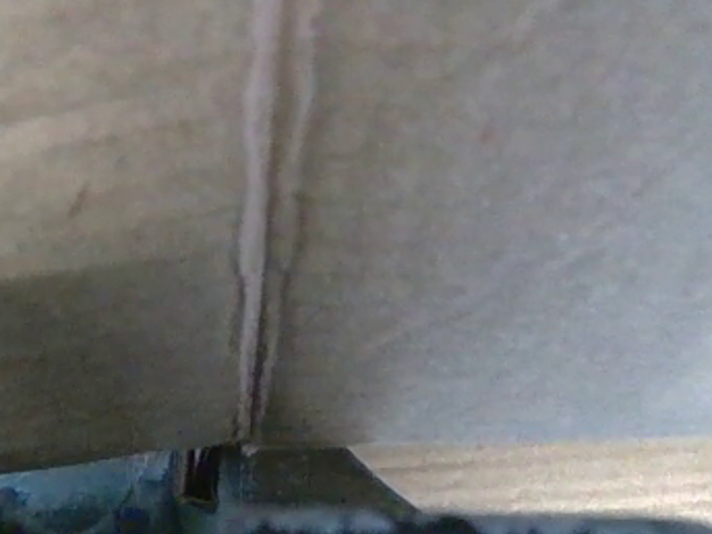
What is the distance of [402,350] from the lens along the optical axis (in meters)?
0.080

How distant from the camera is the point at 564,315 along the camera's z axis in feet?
0.268

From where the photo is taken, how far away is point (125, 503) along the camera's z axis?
0.246 ft

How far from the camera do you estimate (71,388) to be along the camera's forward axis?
75 millimetres

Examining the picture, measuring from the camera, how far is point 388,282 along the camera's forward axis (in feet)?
0.236

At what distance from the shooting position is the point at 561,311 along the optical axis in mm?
81

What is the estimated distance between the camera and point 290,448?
9.0 centimetres

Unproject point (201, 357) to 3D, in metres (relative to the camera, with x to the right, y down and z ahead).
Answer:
(-0.013, 0.008, 0.075)

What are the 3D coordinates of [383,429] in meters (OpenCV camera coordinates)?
(0.003, 0.016, 0.092)

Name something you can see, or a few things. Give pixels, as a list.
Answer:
- creased cardboard [624, 100]

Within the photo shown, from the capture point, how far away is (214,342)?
0.073 meters
